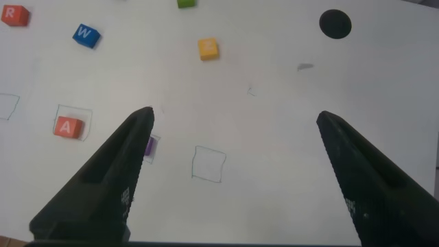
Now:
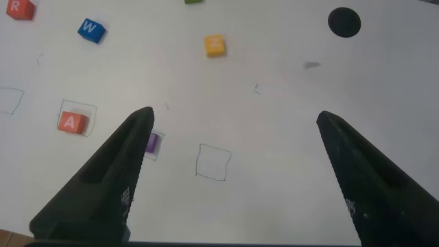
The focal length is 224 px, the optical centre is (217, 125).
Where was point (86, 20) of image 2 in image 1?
[81, 25]
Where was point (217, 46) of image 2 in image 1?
[211, 49]
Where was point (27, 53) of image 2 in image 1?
[22, 59]
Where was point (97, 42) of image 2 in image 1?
[92, 47]
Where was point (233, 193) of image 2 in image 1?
[229, 194]
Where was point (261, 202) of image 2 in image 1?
[257, 203]
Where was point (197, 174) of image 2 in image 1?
[193, 176]
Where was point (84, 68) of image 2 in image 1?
[79, 73]
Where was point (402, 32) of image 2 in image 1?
[392, 33]
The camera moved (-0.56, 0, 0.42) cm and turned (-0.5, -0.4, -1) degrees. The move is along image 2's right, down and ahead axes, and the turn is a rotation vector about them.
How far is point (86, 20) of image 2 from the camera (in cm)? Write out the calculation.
Same point in image 1: (81, 25)
Lens distortion: small
Corrected for the turn = (81, 25) rotated by (0.5, 0.4, 1) degrees = (84, 21)
Shift in x = 84 - 86 = -2 px, too small to triangulate
Depth ≈ 36.0 cm
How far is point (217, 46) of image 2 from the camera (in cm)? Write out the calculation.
Same point in image 1: (211, 49)
Lens distortion: small
Corrected for the turn = (211, 49) rotated by (0.5, 0.4, 1) degrees = (214, 47)
Shift in x = 214 - 217 = -3 px, too small to triangulate
Depth ≈ 35.9 cm
